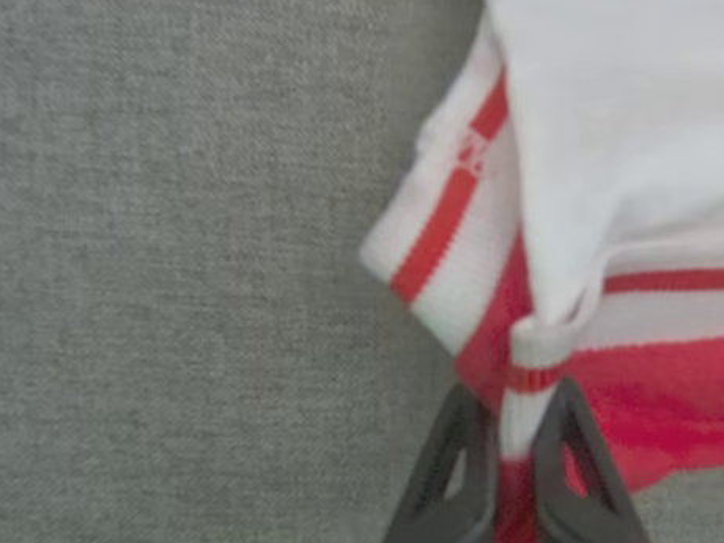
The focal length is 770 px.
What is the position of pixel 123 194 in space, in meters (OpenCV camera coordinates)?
(-0.038, -0.012, 0.134)

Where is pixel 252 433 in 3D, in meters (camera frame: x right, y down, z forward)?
(-0.018, 0.028, 0.133)

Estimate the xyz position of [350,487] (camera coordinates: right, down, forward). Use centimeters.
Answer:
(-0.2, 3.8, 13.4)

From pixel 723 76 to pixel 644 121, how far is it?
19 mm

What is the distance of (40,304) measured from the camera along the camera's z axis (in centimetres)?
13.2

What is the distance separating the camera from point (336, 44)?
137 millimetres

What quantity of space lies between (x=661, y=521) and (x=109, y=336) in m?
0.103

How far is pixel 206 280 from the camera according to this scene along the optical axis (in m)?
0.133

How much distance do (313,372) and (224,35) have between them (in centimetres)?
5.8

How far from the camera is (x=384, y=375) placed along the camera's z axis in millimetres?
134

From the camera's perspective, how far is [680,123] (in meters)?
0.126

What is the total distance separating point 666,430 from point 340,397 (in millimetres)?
58

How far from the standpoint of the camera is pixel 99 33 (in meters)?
0.136

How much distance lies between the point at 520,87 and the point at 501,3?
0.049 ft

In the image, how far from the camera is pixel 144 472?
132mm

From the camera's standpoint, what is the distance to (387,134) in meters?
0.136

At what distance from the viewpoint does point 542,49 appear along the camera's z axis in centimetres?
12.6

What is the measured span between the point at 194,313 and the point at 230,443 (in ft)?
0.074
